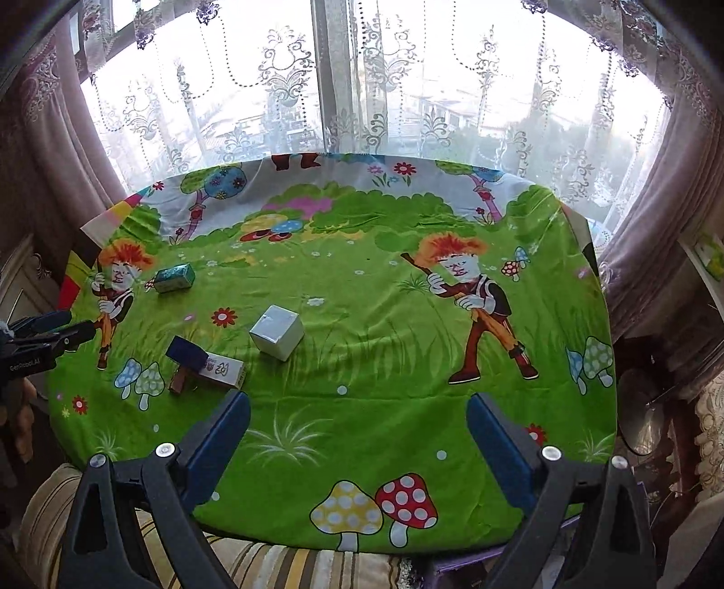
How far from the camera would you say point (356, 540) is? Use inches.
~7 inches.

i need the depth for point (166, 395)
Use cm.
~28 centimetres.

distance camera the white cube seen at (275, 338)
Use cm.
~28 centimetres.

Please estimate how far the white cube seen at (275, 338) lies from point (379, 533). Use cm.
~22 centimetres.

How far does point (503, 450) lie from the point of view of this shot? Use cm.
~7 centimetres.

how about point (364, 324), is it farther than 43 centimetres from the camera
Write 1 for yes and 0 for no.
0

